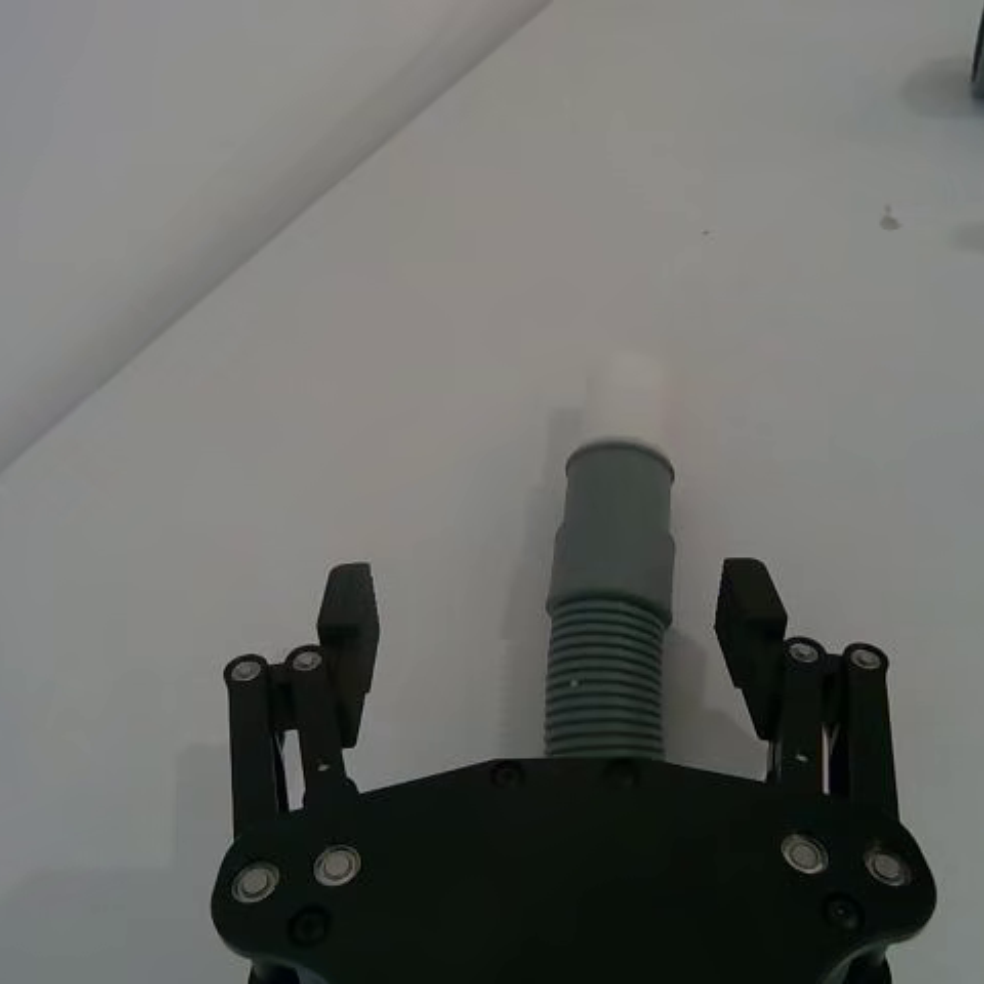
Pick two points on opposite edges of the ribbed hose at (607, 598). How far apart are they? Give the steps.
Real size ≈ 2.5 cm
Endpoints: (548, 596), (671, 601)
Size in pixels = √((671 - 548)² + (601 - 596)²) = 123 px
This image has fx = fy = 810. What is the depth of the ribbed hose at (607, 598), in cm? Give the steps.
Distance from the camera = focal length · real size / size in pixels = 810 · 2.5 / 123 = 16.5 cm
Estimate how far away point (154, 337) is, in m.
0.29
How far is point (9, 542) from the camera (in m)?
0.23
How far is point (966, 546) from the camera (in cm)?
17.8
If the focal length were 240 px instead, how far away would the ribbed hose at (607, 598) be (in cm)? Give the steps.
Distance from the camera = focal length · real size / size in pixels = 240 · 2.5 / 123 = 4.9 cm
